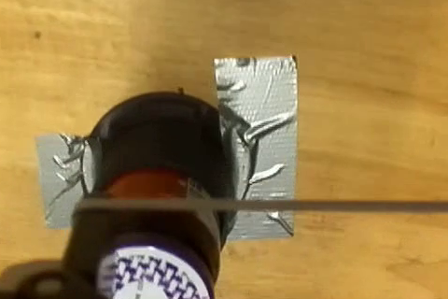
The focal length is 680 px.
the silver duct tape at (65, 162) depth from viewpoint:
45 cm
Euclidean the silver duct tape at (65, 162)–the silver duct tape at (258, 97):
13 cm
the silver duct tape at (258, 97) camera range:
42 cm
